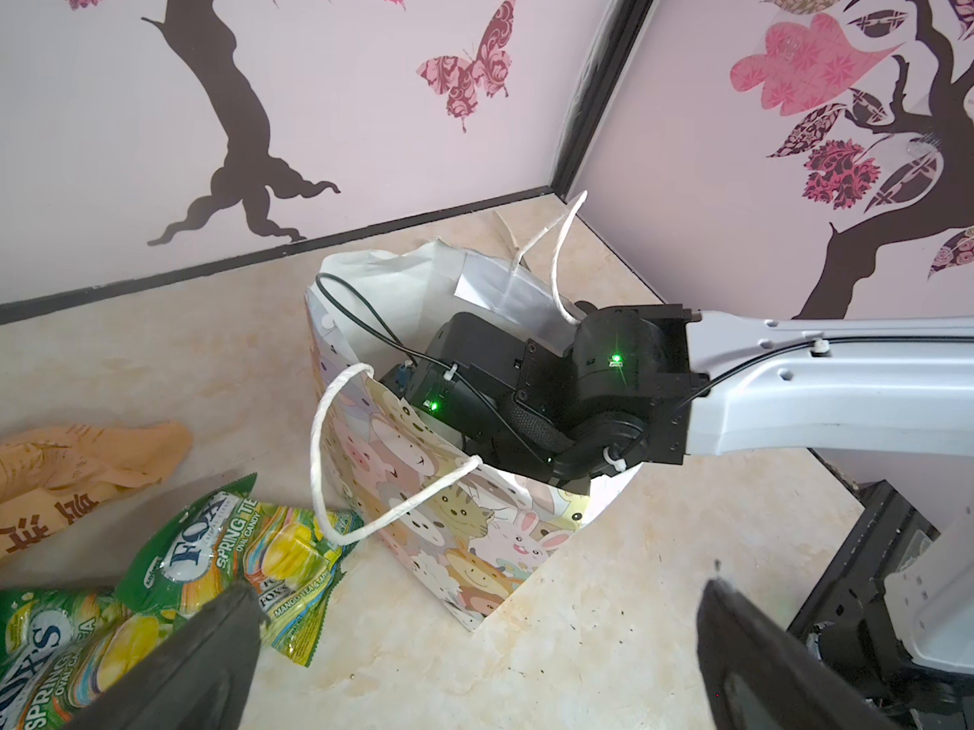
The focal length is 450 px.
If this photo were rotated 180 degrees, would the green-and-yellow packet @ 232,556 end up left of centre?
Answer: no
If the photo were rotated 180 degrees, which side of the green-and-yellow packet @ 232,556 would the tan-orange packet @ 8,486 be on, right or left?
Answer: right
Is nudging the tan-orange packet @ 8,486 to the left in the camera frame the way to close the gap between it and the gripper?
Answer: no
